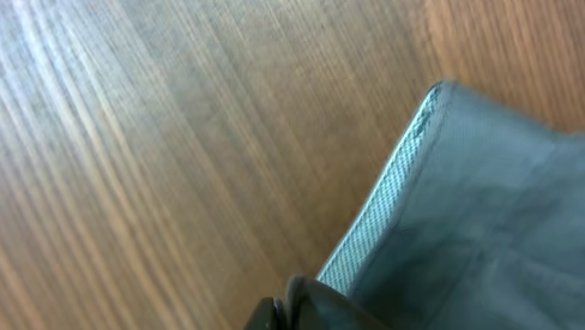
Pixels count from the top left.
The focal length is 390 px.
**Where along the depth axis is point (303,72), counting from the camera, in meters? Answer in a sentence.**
From where the picture was taken, point (303,72) is about 0.153 m away.

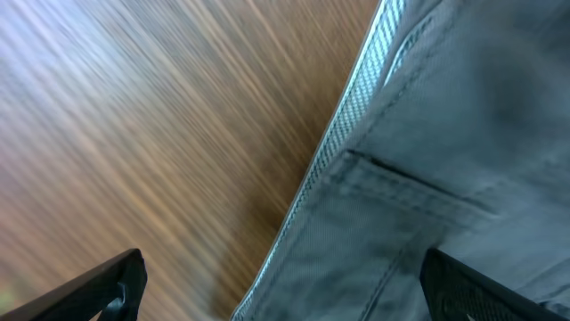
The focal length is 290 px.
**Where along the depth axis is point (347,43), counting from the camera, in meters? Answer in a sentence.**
From where the picture was taken, point (347,43) is about 0.098 m away.

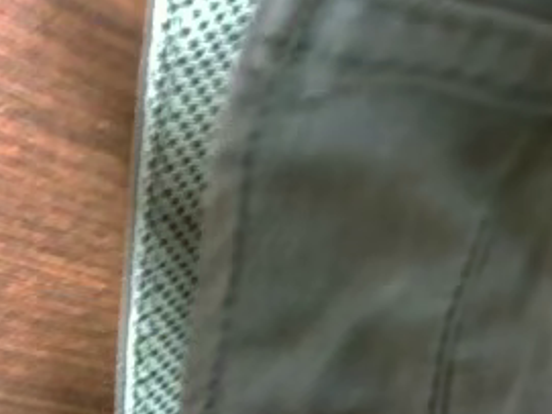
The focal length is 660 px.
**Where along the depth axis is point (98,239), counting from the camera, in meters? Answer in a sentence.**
From where the picture was taken, point (98,239) is about 0.096 m away.

